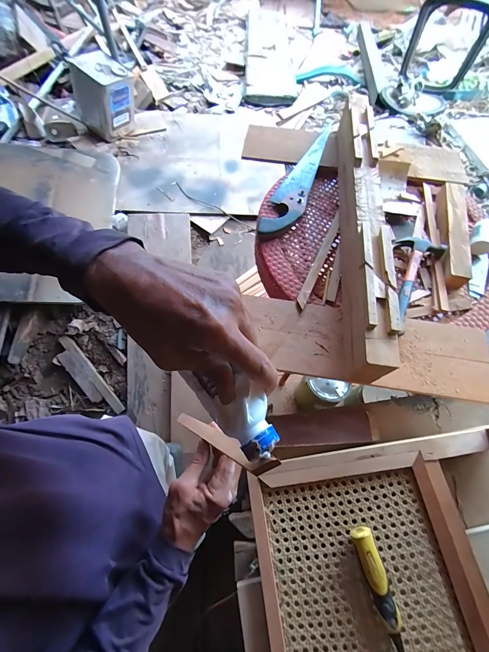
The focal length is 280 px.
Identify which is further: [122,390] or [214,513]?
[122,390]

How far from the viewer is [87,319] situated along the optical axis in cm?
137.0

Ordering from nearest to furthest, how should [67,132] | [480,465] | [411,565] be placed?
[411,565] → [480,465] → [67,132]

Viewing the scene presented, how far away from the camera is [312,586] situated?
0.430m

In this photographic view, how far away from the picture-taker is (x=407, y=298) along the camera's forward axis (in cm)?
57.4

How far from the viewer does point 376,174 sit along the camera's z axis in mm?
615

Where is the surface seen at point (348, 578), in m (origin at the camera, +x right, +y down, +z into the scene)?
(0.157, 0.382, 0.427)

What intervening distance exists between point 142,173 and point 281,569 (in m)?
1.848

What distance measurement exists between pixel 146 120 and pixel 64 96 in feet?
2.315

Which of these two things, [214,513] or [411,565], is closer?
[214,513]

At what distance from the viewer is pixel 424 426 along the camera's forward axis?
0.561 m

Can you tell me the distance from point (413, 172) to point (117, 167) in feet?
4.986

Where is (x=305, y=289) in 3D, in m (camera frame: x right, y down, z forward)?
(0.127, -0.076, 0.585)

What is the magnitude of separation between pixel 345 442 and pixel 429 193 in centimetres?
69.2

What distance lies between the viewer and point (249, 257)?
4.881 ft

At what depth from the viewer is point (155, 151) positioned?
5.669 ft

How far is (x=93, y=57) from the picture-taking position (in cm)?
152.3

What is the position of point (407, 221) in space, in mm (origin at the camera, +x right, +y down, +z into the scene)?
(414, -266, 719)

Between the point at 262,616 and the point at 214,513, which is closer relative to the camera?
the point at 214,513

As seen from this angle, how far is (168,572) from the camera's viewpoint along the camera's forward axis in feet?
1.041

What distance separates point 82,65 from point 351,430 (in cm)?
208.6

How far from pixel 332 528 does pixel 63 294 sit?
1.318 metres

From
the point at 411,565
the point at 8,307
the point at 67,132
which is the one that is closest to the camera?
the point at 411,565
